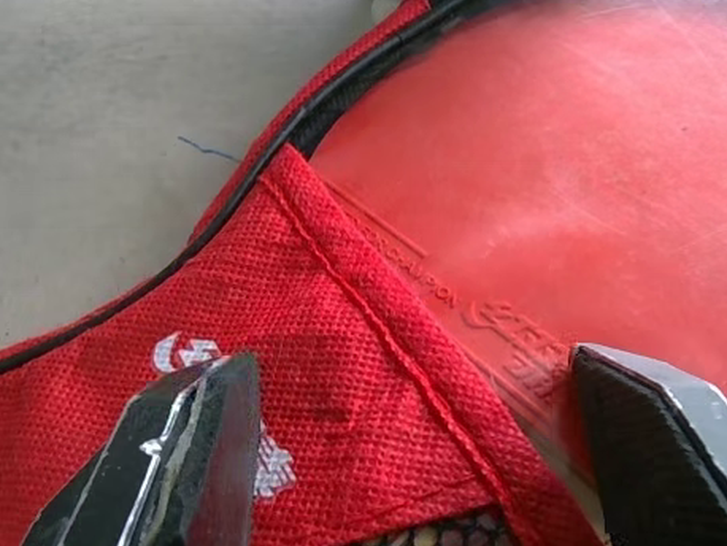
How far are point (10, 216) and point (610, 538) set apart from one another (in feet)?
0.490

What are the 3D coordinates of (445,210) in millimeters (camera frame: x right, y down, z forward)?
(15, -12, 121)

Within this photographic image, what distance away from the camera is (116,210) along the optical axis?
0.495 feet

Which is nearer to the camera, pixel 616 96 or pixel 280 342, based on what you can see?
pixel 280 342

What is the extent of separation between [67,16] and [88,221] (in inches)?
3.38

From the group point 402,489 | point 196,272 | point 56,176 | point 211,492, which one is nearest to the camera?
point 211,492

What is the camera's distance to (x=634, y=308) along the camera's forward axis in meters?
0.109

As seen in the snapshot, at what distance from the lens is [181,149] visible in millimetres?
159

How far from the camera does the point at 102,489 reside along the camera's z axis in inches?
2.49

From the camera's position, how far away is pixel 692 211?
119 millimetres

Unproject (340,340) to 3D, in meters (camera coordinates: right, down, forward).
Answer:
(-0.004, 0.011, 0.105)

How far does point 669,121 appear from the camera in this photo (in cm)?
13.0

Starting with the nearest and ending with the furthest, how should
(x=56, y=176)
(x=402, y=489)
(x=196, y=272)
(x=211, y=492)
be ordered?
(x=211, y=492) → (x=402, y=489) → (x=196, y=272) → (x=56, y=176)

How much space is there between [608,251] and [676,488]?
5.4 centimetres

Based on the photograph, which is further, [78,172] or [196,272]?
[78,172]

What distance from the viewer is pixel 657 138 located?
12.8 centimetres

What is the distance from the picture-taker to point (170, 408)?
75mm

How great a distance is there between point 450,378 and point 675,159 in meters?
0.067

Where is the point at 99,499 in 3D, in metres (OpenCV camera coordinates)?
(-0.027, 0.023, 0.062)

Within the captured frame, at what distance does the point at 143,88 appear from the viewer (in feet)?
0.570

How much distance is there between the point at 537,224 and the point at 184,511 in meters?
0.083

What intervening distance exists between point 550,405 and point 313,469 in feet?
0.128

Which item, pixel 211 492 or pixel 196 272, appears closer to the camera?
pixel 211 492
